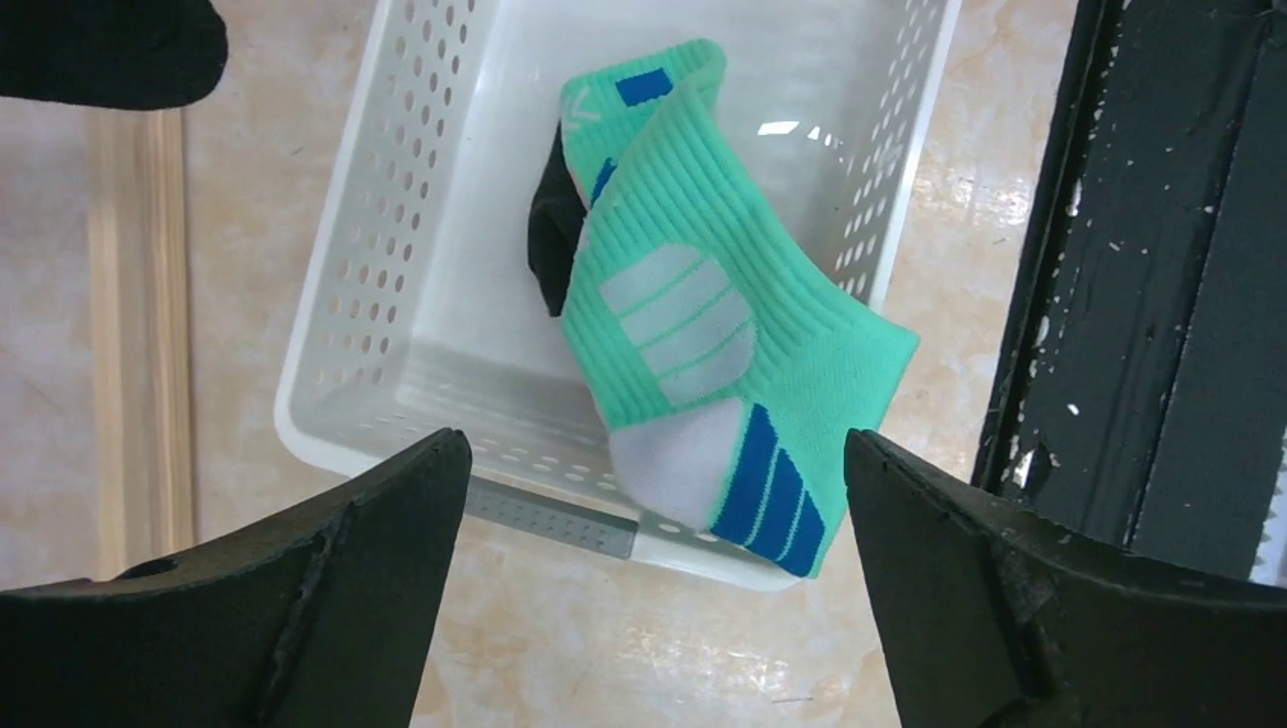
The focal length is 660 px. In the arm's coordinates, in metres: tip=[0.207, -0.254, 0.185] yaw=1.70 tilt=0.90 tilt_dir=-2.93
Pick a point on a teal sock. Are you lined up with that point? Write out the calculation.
Teal sock: at (744, 364)
Spot straight below the gripper: (674, 430)
Gap right in the image ≈ 0.023 m
Gap up in the image ≈ 0.021 m
Image right, in the arm's axes = (cos(yaw), sin(yaw)) = (cos(1.70), sin(1.70)) = (-0.129, 0.992)
Image up, in the arm's axes = (-sin(yaw), cos(yaw)) = (-0.992, -0.129)
Move = gap right * image right + gap up * image up = 0.023 * (-0.129, 0.992) + 0.021 * (-0.992, -0.129) = (-0.024, 0.020) m
New position = tip + move = (0.207, -0.254) + (-0.024, 0.020) = (0.183, -0.234) m
Length of the move = sqrt((-0.024)^2 + 0.020^2) = 0.031 m
Lined up (within 0.02 m)? 0.031 >= 0.02, so no
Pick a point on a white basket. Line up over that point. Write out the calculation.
White basket: at (427, 352)
Spot straight below the gripper: (674, 430)
Gap right in the image ≈ -0.129 m
Gap up in the image ≈ 0.030 m
Image right, in the arm's axes = (cos(yaw), sin(yaw)) = (cos(1.70), sin(1.70)) = (-0.129, 0.992)
Image up, in the arm's axes = (-sin(yaw), cos(yaw)) = (-0.992, -0.129)
Move = gap right * image right + gap up * image up = -0.129 * (-0.129, 0.992) + 0.030 * (-0.992, -0.129) = (-0.013, -0.132) m
New position = tip + move = (0.207, -0.254) + (-0.013, -0.132) = (0.194, -0.386) m
Length of the move = sqrt((-0.013)^2 + (-0.132)^2) = 0.133 m
Already lined up (within 0.02 m)? 0.133 >= 0.02, so no
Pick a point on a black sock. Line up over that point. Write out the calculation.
Black sock: at (556, 216)
Spot straight below the gripper: (674, 430)
Gap right in the image ≈ -0.056 m
Gap up in the image ≈ 0.088 m
Image right, in the arm's axes = (cos(yaw), sin(yaw)) = (cos(1.70), sin(1.70)) = (-0.129, 0.992)
Image up, in the arm's axes = (-sin(yaw), cos(yaw)) = (-0.992, -0.129)
Move = gap right * image right + gap up * image up = -0.056 * (-0.129, 0.992) + 0.088 * (-0.992, -0.129) = (-0.080, -0.067) m
New position = tip + move = (0.207, -0.254) + (-0.080, -0.067) = (0.127, -0.321) m
Length of the move = sqrt((-0.080)^2 + (-0.067)^2) = 0.104 m
Already lined up (within 0.02 m)? 0.104 >= 0.02, so no
